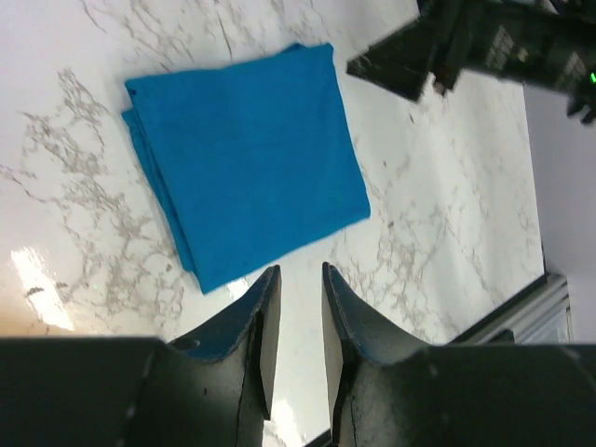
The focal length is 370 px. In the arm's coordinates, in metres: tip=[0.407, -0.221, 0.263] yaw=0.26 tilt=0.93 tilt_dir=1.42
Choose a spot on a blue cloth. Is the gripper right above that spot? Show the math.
Blue cloth: pixel (243, 144)
Going straight down, the gripper lands at: (188, 234)
Offset right in the image ≈ 0.056 m
Offset up in the image ≈ 0.090 m
Image right, in the arm's axes = (cos(yaw), sin(yaw)) = (cos(0.26), sin(0.26)) = (0.966, 0.257)
Image up, in the arm's axes = (-sin(yaw), cos(yaw)) = (-0.257, 0.966)
Move = offset right * image right + offset up * image up = 0.056 * (0.966, 0.257) + 0.090 * (-0.257, 0.966) = (0.031, 0.101) m
New position = tip + move = (0.407, -0.221) + (0.031, 0.101) = (0.438, -0.120) m
Distance to move = sqrt(0.031^2 + 0.101^2) = 0.106 m
Lined up (within 0.02 m)? 0.106 >= 0.02, so no
